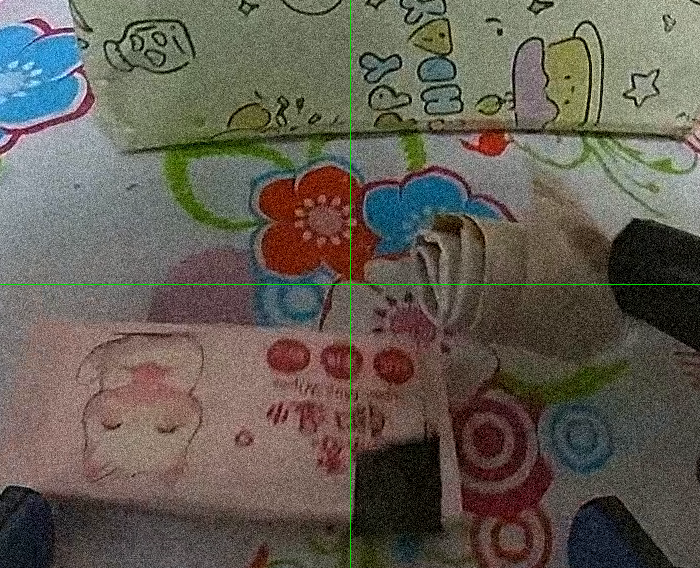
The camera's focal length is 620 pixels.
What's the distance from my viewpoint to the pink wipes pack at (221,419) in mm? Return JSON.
{"estimate_mm": 116}

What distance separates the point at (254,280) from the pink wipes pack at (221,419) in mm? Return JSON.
{"estimate_mm": 41}

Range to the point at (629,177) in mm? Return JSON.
{"estimate_mm": 183}

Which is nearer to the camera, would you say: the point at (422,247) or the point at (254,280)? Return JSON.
{"estimate": "point at (422,247)"}

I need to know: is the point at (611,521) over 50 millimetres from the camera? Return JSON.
{"estimate": true}

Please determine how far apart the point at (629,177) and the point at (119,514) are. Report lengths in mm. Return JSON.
{"estimate_mm": 172}

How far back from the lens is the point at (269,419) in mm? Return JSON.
{"estimate_mm": 117}

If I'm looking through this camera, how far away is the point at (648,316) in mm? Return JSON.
{"estimate_mm": 105}

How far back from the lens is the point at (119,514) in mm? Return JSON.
{"estimate_mm": 109}

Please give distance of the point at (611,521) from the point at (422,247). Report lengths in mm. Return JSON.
{"estimate_mm": 62}

